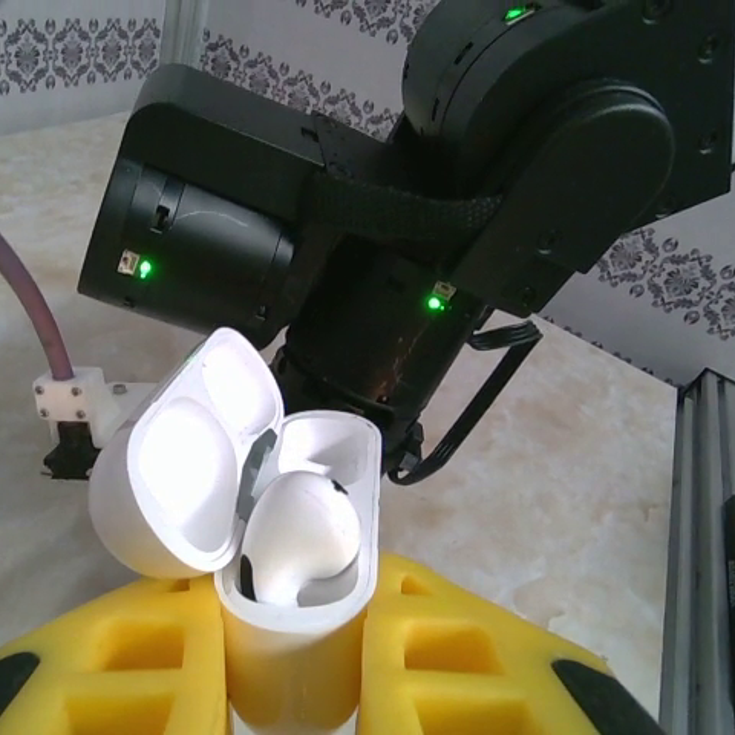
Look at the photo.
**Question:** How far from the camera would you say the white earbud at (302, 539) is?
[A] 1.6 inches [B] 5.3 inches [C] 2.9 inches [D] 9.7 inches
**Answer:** [C] 2.9 inches

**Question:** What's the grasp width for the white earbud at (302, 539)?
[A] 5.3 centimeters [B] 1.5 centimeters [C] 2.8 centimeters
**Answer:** [B] 1.5 centimeters

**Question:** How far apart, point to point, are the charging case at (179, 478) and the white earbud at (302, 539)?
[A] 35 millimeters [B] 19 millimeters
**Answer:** [B] 19 millimeters

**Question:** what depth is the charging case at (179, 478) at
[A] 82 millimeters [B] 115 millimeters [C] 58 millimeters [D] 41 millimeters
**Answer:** [A] 82 millimeters

